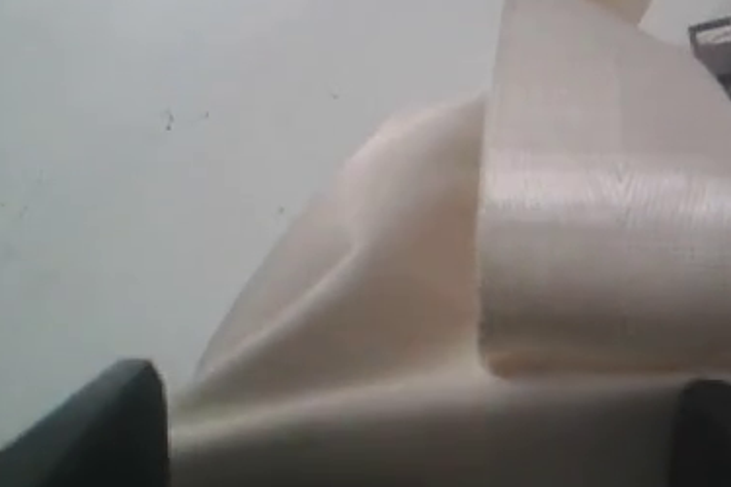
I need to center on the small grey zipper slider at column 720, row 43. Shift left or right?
right

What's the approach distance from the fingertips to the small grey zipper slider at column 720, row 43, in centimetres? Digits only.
9.4

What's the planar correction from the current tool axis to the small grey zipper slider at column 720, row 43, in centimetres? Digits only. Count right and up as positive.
(6.2, 3.1)

